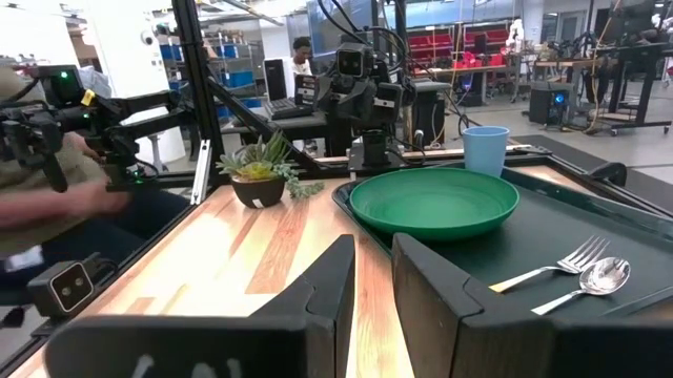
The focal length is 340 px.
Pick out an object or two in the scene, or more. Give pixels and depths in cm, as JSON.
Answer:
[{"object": "plate", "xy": [436, 200], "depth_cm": 59.3}]

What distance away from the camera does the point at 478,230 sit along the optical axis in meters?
0.446

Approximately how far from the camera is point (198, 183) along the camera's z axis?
26.69 inches

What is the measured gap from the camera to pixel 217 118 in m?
0.712

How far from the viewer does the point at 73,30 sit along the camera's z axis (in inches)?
132.00

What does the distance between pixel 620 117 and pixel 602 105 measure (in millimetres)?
221

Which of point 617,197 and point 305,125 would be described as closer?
point 617,197

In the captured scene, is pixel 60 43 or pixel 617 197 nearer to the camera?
pixel 617 197

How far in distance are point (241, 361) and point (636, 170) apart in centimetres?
336.0

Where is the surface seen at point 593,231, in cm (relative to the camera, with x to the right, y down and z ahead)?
(35.4, 5.8, 46.8)

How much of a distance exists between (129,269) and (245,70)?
369.6 centimetres

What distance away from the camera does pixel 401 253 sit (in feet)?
0.314

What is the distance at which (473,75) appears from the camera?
4.209m

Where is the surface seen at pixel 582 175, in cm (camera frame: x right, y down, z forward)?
(42.8, -2.4, 59.3)

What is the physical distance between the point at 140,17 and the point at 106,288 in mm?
3380

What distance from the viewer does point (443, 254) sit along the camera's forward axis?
0.446 metres

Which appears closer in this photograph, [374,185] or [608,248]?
[608,248]

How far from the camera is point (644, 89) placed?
10.848 feet
